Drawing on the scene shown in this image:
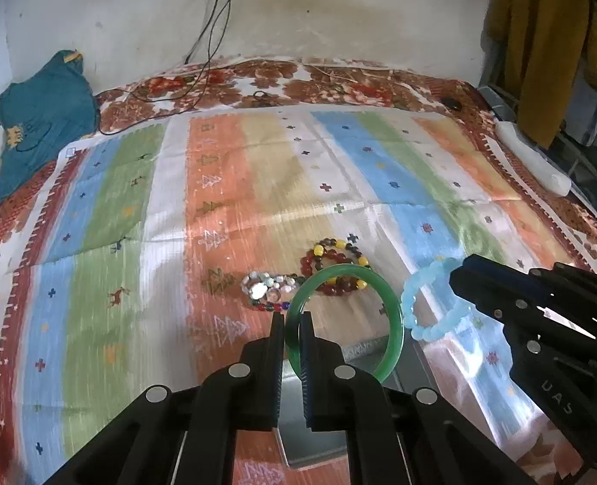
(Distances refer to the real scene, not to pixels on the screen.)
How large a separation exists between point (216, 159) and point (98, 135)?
0.434 meters

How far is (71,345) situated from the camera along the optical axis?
221 millimetres

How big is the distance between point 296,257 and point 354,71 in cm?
83.1

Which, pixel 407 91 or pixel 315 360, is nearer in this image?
pixel 315 360

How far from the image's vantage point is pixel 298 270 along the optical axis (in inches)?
13.24

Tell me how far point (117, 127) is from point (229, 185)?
1.557 ft

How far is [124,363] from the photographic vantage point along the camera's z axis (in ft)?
0.732

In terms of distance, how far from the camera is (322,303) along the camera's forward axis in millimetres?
309

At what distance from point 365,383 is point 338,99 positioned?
842 mm

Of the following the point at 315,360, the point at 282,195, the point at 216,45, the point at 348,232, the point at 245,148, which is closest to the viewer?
the point at 315,360

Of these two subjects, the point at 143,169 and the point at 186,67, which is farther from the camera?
the point at 186,67

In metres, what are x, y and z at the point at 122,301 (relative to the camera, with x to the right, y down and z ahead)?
(-0.221, 0.072, 0.273)

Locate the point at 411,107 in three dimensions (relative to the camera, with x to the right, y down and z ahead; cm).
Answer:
(39.4, -47.3, 78.2)

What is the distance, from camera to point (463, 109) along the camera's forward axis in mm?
823

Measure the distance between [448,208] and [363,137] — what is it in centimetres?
26.7

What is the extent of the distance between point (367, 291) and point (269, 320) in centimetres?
12.7

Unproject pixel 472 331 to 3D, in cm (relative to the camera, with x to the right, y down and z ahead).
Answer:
(23.7, 11.7, 28.9)

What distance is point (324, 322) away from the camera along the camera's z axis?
293 mm

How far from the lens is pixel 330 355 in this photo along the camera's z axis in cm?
8.8

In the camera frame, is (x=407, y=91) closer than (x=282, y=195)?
No

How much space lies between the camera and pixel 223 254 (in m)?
0.341

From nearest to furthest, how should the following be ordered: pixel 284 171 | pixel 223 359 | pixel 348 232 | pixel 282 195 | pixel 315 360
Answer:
pixel 315 360 → pixel 223 359 → pixel 348 232 → pixel 282 195 → pixel 284 171

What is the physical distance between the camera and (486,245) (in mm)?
399
